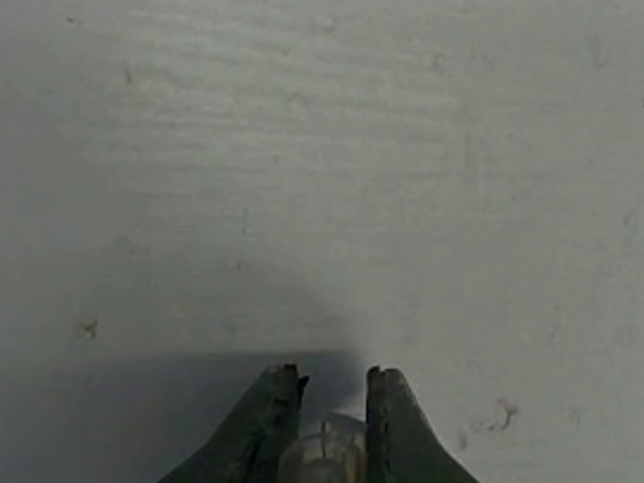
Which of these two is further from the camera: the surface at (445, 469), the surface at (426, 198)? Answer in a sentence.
The surface at (426, 198) is further.

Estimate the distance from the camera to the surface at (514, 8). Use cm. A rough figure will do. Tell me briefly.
Approximately 16 cm.

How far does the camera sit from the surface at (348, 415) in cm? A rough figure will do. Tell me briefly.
15 cm, roughly.

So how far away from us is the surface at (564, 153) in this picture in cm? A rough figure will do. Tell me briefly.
About 16 cm from the camera.

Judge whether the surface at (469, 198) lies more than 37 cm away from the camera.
no

